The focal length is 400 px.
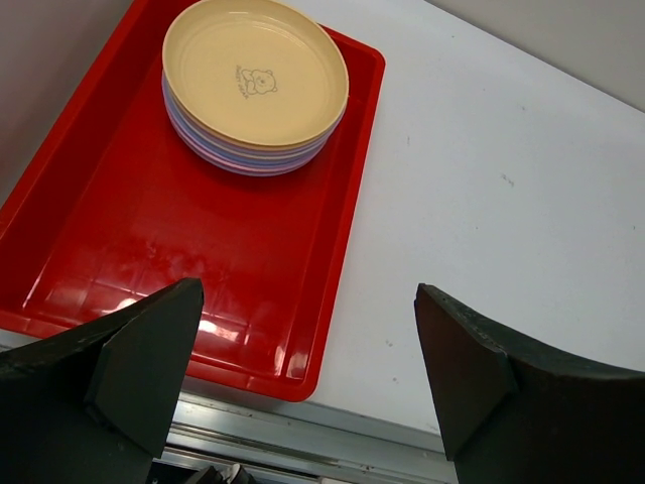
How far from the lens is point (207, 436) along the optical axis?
384 millimetres

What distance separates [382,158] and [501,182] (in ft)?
0.658

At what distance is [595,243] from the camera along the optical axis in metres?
0.622

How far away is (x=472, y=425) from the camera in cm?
9.2

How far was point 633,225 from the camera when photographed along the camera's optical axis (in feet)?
2.183

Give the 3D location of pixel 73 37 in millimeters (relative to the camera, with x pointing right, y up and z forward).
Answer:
(-281, 235, 442)

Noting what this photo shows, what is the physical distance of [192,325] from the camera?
0.142 meters

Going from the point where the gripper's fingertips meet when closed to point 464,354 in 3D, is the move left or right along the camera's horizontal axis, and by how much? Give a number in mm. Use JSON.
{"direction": "right", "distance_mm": 41}

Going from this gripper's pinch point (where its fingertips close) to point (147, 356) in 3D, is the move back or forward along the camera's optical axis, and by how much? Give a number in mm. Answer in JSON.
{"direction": "back", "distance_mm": 44}

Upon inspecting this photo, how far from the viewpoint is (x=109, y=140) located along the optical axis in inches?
17.11

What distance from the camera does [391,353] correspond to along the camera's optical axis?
457 millimetres

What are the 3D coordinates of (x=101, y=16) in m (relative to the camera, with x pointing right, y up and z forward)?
(-0.272, 0.282, 0.482)

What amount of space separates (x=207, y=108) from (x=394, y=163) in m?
0.265

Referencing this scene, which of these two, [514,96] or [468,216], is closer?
[468,216]

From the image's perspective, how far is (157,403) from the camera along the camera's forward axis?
0.370ft

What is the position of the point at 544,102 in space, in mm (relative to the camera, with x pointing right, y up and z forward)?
(399, 258, 704)

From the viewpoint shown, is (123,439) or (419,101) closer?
(123,439)

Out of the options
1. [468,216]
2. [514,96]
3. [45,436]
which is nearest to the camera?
[45,436]

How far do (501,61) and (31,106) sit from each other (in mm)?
719

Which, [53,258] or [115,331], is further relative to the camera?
[53,258]

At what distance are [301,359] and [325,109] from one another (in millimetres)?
267

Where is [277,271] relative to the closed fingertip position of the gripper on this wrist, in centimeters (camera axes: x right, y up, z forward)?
(-4.4, -1.2, 29.6)

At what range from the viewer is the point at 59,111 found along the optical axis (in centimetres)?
45.3

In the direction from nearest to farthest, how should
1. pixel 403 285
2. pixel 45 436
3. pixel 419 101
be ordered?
1. pixel 45 436
2. pixel 403 285
3. pixel 419 101

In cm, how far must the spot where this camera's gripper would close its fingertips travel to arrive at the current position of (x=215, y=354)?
28.3

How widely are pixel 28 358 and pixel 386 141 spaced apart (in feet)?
1.756

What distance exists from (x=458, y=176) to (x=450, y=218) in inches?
2.85
